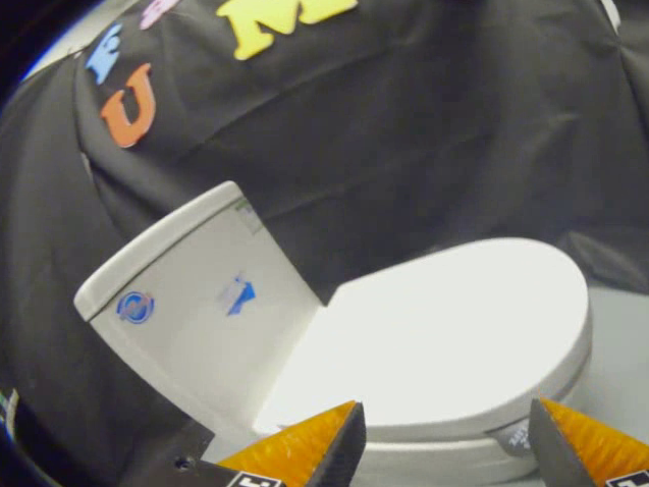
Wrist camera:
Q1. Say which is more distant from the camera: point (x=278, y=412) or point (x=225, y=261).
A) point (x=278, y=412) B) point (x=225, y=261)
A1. B

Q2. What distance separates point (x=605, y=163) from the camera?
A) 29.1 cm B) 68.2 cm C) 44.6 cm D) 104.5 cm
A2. B

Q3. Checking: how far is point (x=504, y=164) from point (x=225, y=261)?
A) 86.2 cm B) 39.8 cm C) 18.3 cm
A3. A

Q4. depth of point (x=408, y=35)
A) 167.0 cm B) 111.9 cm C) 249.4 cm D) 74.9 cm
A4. D

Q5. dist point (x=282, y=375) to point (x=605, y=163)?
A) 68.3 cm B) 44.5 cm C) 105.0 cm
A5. C

